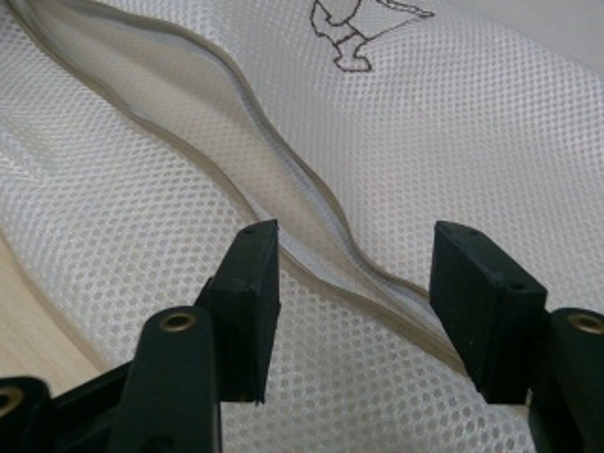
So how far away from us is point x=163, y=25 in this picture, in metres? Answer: 0.168
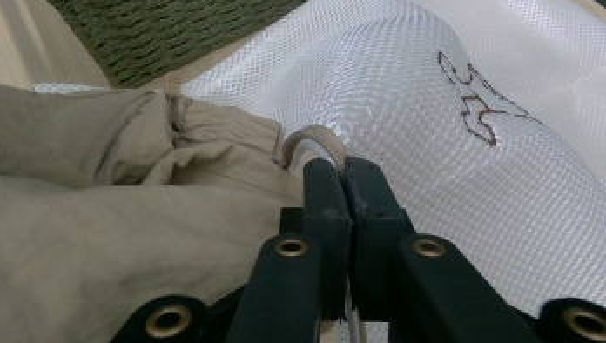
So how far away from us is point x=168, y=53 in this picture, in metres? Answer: 0.299
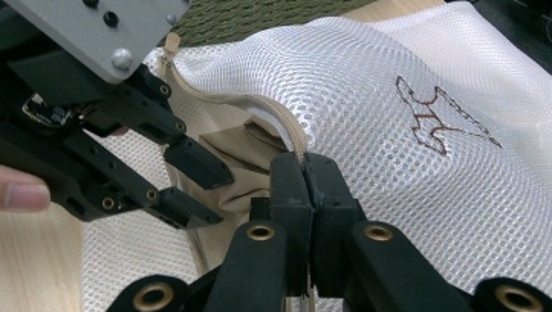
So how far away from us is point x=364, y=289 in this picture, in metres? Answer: 0.068
